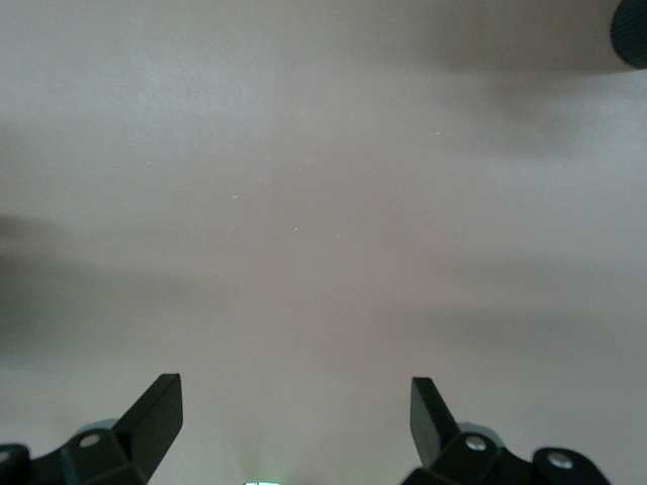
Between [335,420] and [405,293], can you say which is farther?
[335,420]

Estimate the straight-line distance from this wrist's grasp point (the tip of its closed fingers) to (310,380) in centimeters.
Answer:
45.8

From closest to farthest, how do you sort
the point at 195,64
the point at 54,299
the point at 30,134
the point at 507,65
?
the point at 507,65, the point at 195,64, the point at 30,134, the point at 54,299

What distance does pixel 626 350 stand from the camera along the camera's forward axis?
0.544 meters

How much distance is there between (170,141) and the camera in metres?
0.534

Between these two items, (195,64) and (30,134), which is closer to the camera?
(195,64)

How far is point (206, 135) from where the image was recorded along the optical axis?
0.528 meters

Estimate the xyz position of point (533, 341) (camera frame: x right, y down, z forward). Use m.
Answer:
(0.295, 0.138, 0.553)

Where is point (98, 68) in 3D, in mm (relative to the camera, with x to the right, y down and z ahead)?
(-305, -236, 520)

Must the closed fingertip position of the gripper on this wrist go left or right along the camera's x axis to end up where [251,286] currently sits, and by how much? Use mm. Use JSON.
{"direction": "left", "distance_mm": 98}

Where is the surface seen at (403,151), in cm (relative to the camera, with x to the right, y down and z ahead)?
(10.2, -12.2, 51.1)

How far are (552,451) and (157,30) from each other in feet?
1.939

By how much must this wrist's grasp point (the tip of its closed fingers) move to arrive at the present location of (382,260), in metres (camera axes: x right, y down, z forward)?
(0.090, -0.037, 0.382)

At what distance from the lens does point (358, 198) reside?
0.530 metres

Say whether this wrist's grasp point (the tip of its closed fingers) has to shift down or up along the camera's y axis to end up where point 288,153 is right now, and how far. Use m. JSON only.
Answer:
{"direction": "up", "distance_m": 0.182}

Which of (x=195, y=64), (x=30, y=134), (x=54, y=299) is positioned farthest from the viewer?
(x=54, y=299)

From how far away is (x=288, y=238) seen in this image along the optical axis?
55.1cm

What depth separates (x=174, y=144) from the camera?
21.05 inches

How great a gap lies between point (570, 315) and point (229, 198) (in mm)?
502

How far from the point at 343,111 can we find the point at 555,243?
332 millimetres

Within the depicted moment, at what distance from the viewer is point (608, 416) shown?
1.862 ft

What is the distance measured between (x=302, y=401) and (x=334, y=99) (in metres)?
0.446

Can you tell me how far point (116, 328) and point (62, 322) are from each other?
0.091 metres

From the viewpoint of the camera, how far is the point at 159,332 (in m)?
0.601

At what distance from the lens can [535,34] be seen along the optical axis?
46.8cm

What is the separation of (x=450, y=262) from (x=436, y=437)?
0.447 meters

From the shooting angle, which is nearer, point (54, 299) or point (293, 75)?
point (293, 75)
